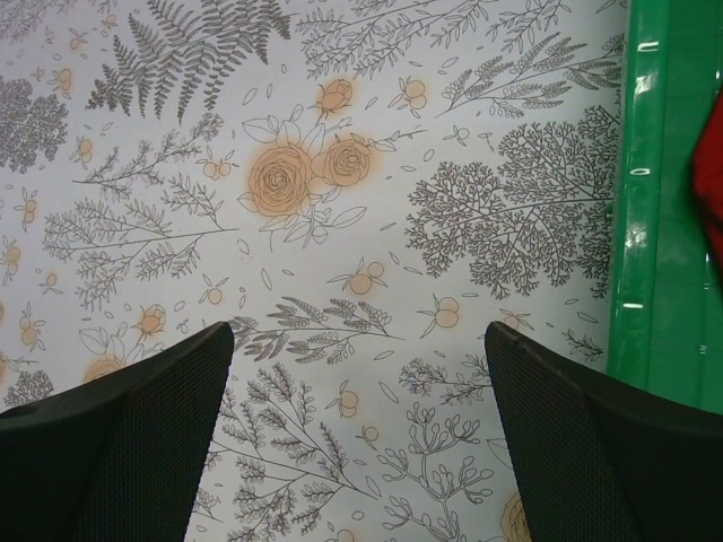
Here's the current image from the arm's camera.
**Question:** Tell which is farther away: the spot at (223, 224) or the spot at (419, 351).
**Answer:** the spot at (223, 224)

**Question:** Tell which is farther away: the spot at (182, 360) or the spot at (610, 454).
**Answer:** the spot at (182, 360)

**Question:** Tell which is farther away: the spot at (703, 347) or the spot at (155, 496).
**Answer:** the spot at (703, 347)

